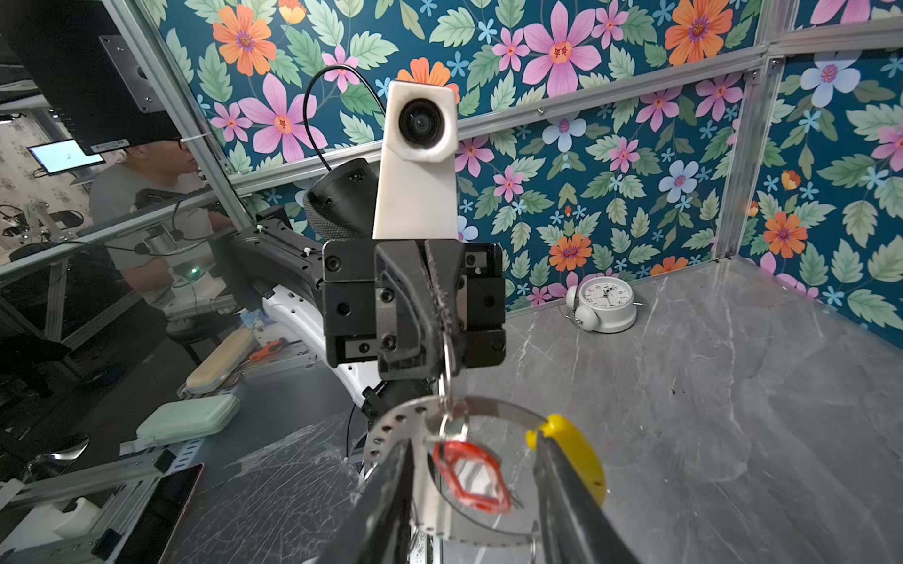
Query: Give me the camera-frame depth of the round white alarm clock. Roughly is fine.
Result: About 64 cm from the camera.
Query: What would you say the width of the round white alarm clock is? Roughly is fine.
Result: Maybe 12 cm.
